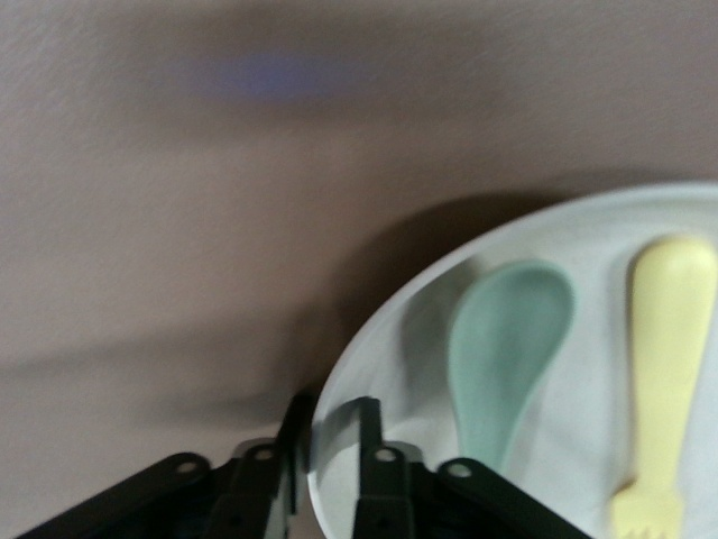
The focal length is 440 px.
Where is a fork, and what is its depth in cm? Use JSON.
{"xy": [677, 268], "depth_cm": 12.5}
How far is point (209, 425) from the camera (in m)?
0.15
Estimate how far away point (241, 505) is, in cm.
9.0
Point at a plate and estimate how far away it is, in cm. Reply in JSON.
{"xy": [569, 457], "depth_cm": 16.1}
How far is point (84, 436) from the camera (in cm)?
14.8
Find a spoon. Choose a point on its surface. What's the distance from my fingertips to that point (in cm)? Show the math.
Where the fingertips would meet: pixel (335, 438), depth ≈ 16.4 cm
Spoon: pixel (514, 314), depth ≈ 13.0 cm
Ahead = object depth - fingertip depth = 13.0 - 16.4 = -3.4 cm
Right of the fingertips ≈ 5.6 cm
Down from the fingertips ≈ -5.0 cm
Total distance = √(ahead² + right² + down²) = √((-3.4)² + 5.6² + (-5.0)²) = 8.2 cm
